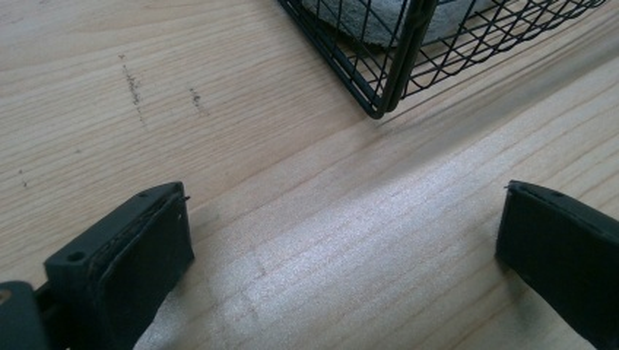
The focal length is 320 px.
depth to the spot at pixel 448,67: 5 inches
further back: the spot at pixel 537,321 or the spot at pixel 339,43: The spot at pixel 339,43
farther of the spot at pixel 409,139 and the spot at pixel 337,321: The spot at pixel 409,139
farther one between the spot at pixel 562,67 and the spot at pixel 351,277: The spot at pixel 562,67
